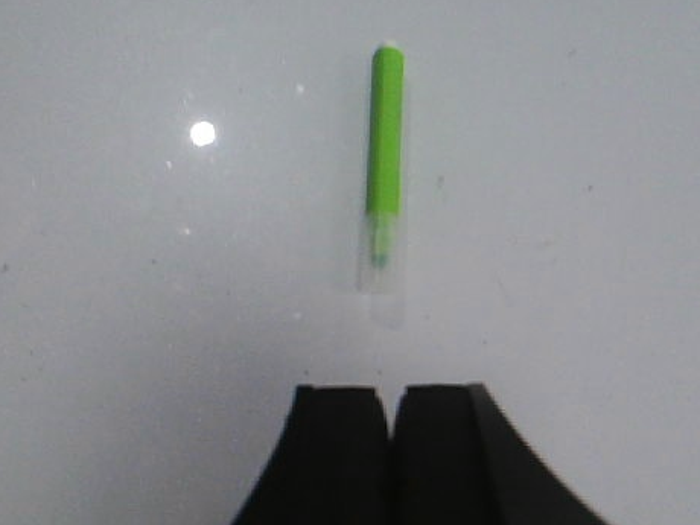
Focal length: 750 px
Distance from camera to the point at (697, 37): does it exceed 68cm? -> No.
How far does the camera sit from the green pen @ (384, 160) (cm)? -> ~36.0cm.
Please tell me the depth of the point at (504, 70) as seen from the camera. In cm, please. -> ~38.4cm.
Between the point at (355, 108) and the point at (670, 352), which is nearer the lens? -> The point at (670, 352).
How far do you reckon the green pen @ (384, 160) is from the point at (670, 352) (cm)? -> ~15.6cm.
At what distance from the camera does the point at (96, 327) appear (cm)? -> ~33.5cm.
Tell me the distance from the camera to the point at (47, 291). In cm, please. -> ~34.2cm.
